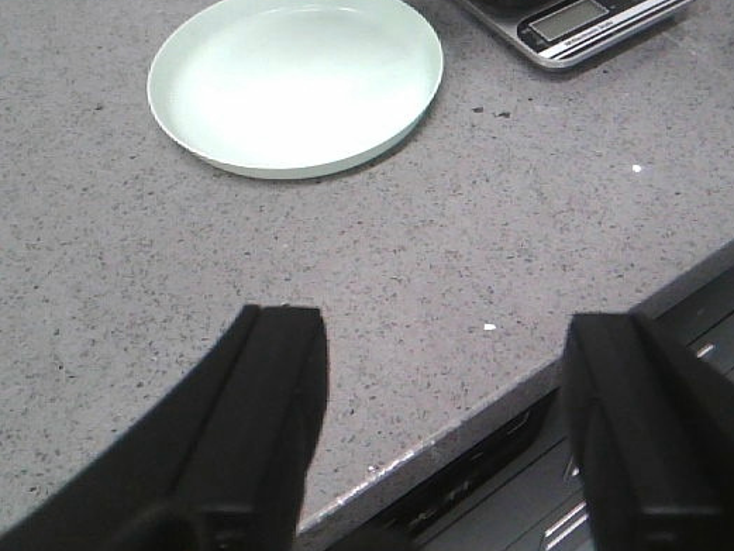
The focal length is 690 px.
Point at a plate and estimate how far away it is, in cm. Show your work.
Position in the image: (295, 79)
Edge pixels: (148, 80), (440, 80)
Span in the image = 440 − 148 = 292 px
True span ≈ 18.0 cm
Distance = focal length × true span ÷ span in the image = 690 × 18.0 ÷ 292 = 42.5 cm
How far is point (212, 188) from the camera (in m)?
0.399
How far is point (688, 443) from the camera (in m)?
0.085
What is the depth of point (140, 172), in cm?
40.8
